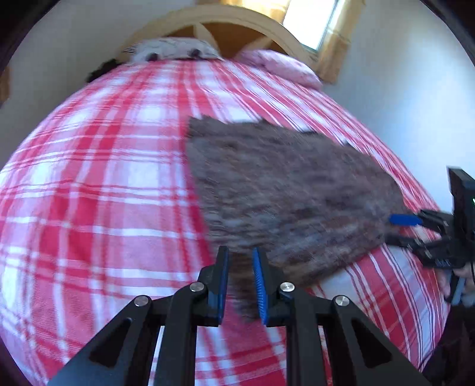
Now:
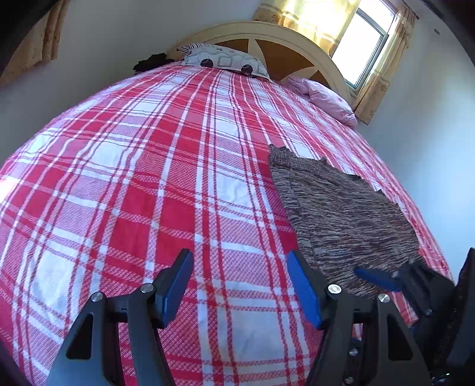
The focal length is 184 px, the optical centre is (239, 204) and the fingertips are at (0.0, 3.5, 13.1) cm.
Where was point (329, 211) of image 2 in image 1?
[259, 173]
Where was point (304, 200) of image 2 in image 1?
[220, 166]
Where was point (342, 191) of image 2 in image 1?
[285, 148]
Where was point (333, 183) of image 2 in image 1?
[273, 142]
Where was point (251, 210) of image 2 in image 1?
[158, 191]
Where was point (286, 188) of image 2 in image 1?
[196, 157]
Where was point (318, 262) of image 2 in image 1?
[230, 238]
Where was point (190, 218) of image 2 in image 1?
[94, 211]
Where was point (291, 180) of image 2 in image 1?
[206, 148]
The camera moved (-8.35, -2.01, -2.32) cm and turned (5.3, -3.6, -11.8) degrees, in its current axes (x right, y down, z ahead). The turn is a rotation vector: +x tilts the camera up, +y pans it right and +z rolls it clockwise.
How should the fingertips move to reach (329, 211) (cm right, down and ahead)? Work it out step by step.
Same point in image 1: (259, 173)
Lens distortion: too large to triangulate
Depth by eye: about 23.9 cm
Right of the camera: about 12.8 cm
Down from the camera: about 1.0 cm
From the fingertips = (right, down, depth) - fingertips = (12.8, 1.0, 23.9) - (0.0, 3.5, 13.1) = (12.8, -2.5, 10.8) cm
Would closing now pinch that exact spot? no
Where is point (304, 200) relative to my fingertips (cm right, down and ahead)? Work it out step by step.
Same point in image 1: (220, 166)
Lens distortion: small
Corrected for the turn = (220, 166) rotated by (-5.3, 3.6, 11.8) degrees = (238, 182)
Shift in x = 238 - 304 = -66 px
Pixels from centre = 238 - 239 = -1 px
Depth = (focal length * move right - pixels from centre * move ahead) / shift = (184 * (-8.35) - (-1) * (-2.32)) / (-66) = (-1536.4 - 2.32) / (-66) = -1538.72 / (-66) = 23.3 cm
Right of the camera: about 8.6 cm
Down from the camera: about -0.4 cm
From the fingertips = (right, down, depth) - fingertips = (8.6, -0.4, 23.3) - (0.0, 3.5, 13.1) = (8.6, -3.9, 10.2) cm
Would closing now pinch that exact spot? no
